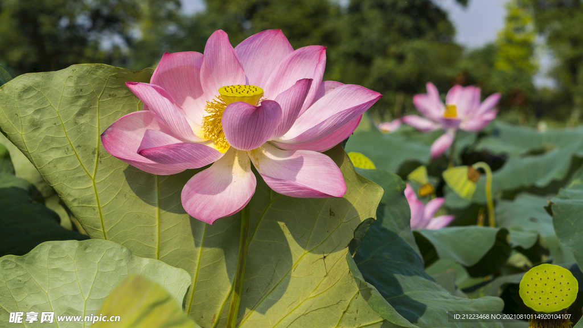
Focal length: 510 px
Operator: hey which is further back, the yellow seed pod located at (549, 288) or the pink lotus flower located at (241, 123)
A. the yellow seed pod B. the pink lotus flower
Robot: A
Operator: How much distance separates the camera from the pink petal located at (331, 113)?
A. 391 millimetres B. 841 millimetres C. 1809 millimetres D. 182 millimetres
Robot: A
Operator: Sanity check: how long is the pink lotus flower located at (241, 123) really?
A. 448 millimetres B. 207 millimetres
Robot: B
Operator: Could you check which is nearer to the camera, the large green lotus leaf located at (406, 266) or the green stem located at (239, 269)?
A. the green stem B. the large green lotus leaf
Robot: A
